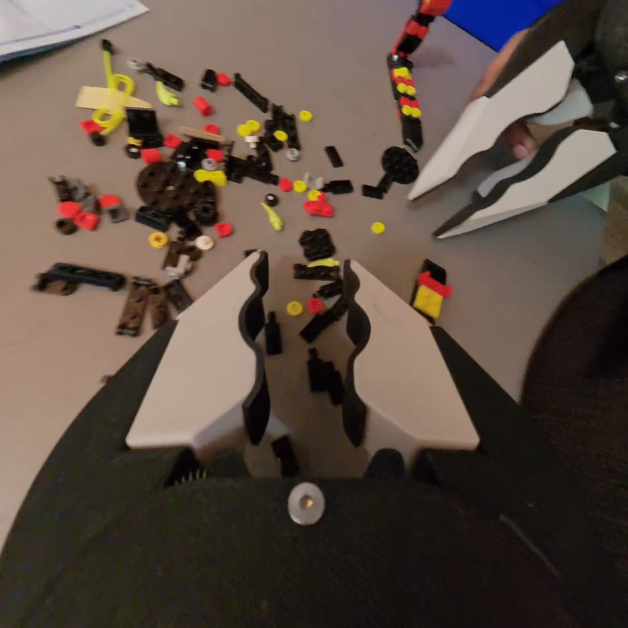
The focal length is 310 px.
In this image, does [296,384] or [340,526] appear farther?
[296,384]

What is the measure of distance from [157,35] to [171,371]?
23.4 centimetres

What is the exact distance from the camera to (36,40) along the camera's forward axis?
0.156 m

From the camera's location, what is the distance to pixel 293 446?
0.156m

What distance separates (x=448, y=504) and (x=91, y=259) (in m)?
0.167

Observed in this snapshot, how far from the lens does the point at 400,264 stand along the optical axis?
0.208 metres

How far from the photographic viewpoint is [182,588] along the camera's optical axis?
45mm

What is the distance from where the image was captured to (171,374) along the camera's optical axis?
78 millimetres

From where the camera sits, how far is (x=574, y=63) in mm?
155

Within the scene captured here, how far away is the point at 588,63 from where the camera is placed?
0.153 m

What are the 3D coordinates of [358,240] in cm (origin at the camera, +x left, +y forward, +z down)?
(-2.9, 20.1, -4.9)

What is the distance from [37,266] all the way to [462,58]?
40.7 cm

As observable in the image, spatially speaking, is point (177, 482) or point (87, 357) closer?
point (177, 482)

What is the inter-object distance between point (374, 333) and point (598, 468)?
0.162 metres

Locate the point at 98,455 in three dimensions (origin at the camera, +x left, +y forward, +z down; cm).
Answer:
(4.1, 6.3, 2.7)

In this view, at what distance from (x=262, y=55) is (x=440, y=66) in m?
0.184

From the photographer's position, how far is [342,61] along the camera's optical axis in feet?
0.793

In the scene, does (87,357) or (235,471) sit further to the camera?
(87,357)

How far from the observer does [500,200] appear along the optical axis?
18.5cm

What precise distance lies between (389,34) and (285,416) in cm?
34.5

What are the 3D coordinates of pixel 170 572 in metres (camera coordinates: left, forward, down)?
(0.020, 0.046, 0.035)
